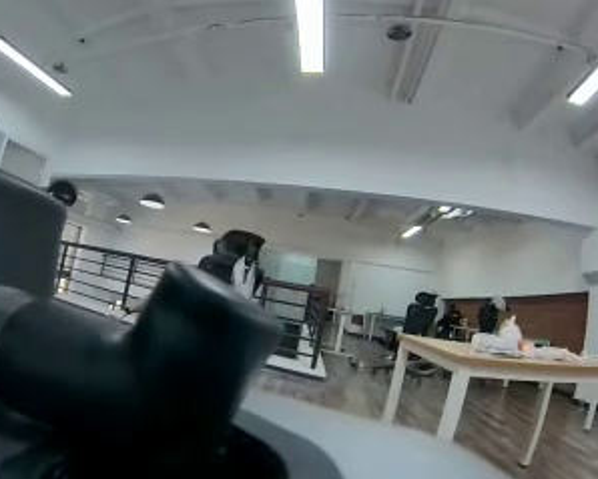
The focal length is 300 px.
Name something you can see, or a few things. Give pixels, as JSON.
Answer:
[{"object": "handle", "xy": [95, 357]}]

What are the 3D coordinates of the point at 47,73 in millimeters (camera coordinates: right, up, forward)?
(-3037, 2263, 2651)

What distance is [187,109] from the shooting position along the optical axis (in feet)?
14.128

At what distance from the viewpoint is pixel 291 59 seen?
3829mm

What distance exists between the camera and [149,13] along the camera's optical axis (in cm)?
291.2

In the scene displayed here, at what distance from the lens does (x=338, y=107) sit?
13.906 ft

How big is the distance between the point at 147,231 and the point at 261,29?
13.644ft

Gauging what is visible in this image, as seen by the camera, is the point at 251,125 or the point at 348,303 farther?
the point at 348,303

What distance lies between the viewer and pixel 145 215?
545.2 centimetres

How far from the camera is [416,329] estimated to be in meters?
4.371

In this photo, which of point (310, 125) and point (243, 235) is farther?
point (310, 125)

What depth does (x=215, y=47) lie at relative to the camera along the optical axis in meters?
3.606

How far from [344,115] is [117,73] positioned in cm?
358.4

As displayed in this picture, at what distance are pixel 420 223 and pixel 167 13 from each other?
5845 mm

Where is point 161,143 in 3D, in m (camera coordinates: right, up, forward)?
(-2.062, 1.552, 4.279)

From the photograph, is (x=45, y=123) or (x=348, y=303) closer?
(x=45, y=123)

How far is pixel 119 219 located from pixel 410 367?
5813 mm

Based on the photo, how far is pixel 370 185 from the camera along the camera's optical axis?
4.086 m
